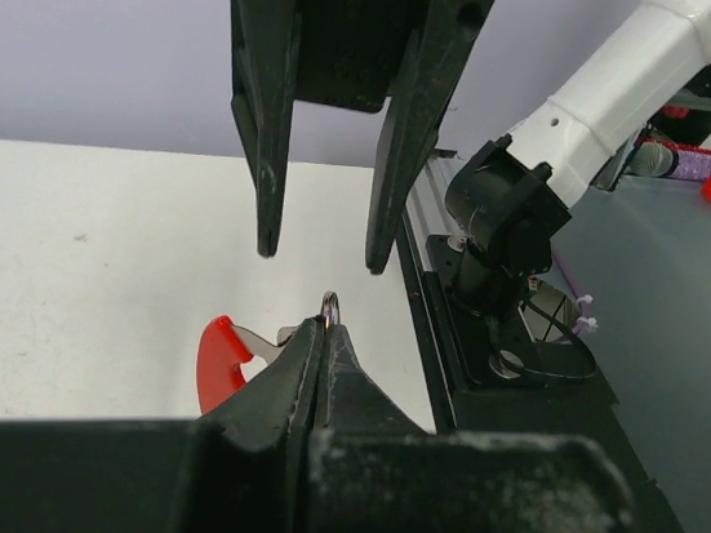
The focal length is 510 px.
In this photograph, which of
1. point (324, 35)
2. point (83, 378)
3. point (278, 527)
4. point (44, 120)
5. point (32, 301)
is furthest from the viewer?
point (44, 120)

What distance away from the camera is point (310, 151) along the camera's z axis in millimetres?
693

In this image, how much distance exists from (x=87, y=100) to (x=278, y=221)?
0.589 meters

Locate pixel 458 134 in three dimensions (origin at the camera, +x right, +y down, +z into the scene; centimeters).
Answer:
(14.1, -18.0, 70.0)

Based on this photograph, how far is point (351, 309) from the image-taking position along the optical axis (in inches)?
18.25

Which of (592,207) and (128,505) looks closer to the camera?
(128,505)

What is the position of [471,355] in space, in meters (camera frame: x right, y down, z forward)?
(0.097, 0.075, 0.427)

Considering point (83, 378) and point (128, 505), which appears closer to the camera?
point (128, 505)

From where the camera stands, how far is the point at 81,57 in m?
0.589

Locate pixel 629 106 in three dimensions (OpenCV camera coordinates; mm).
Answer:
(193, -113, 363)

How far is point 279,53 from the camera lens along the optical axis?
14.8 cm

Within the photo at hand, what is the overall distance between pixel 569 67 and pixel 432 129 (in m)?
0.593

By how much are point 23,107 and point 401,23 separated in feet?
2.070

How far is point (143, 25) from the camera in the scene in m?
0.573

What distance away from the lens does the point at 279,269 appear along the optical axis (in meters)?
0.492

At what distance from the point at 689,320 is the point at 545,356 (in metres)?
0.195

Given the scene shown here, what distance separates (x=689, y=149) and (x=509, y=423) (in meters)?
0.649

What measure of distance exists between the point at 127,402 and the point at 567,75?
0.632m

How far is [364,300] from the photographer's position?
0.475 m

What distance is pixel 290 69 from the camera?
0.150 m

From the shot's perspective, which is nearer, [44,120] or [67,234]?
[67,234]

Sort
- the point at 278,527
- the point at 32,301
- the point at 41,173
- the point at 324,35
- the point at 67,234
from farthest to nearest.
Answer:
1. the point at 41,173
2. the point at 67,234
3. the point at 32,301
4. the point at 324,35
5. the point at 278,527

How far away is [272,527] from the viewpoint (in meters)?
0.056
